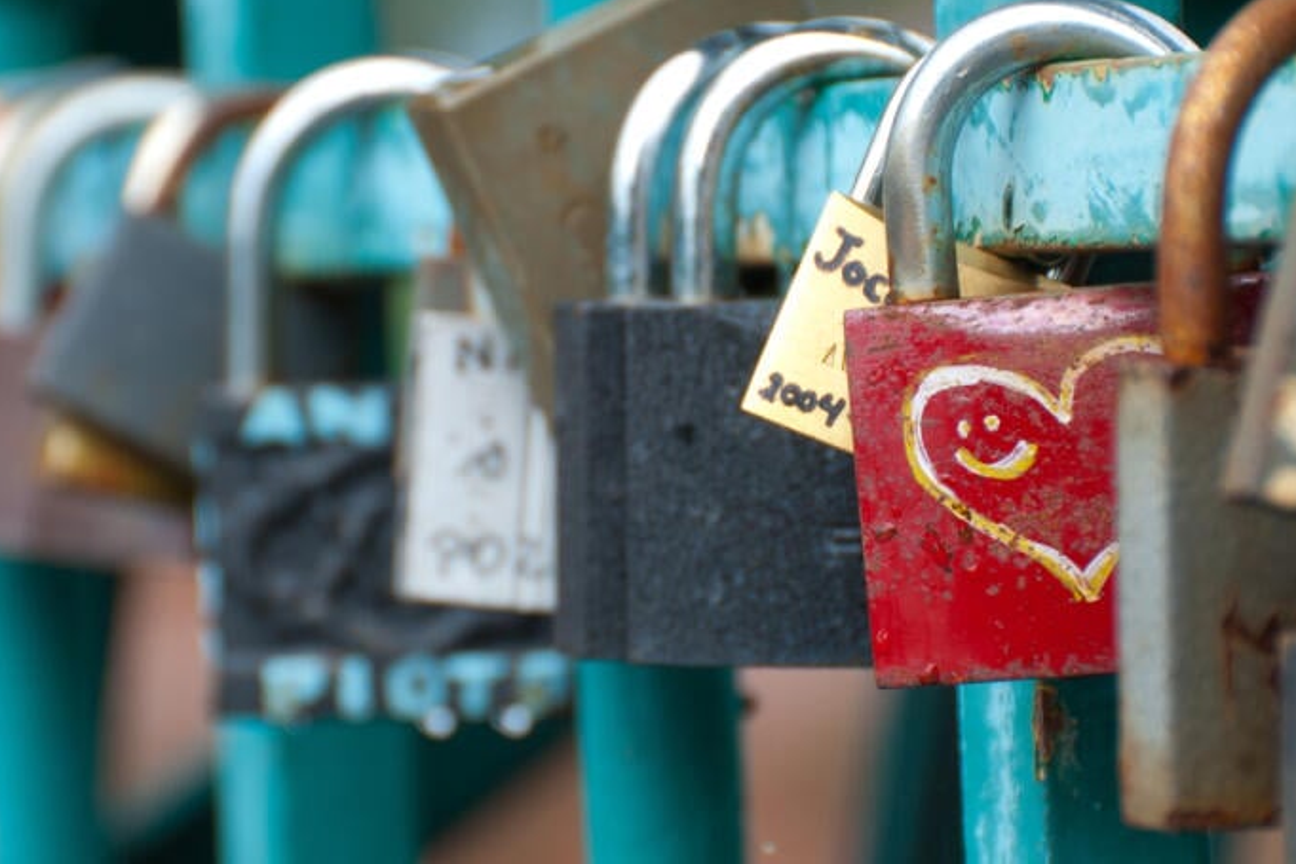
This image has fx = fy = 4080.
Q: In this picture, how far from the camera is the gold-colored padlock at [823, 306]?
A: around 46cm
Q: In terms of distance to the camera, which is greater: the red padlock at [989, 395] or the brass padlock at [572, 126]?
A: the brass padlock
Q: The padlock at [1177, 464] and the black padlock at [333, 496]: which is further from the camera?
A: the black padlock
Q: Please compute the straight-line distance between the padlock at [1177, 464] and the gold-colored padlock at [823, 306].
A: around 8cm
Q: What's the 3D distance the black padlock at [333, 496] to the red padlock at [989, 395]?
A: around 18cm
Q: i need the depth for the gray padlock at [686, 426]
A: around 49cm
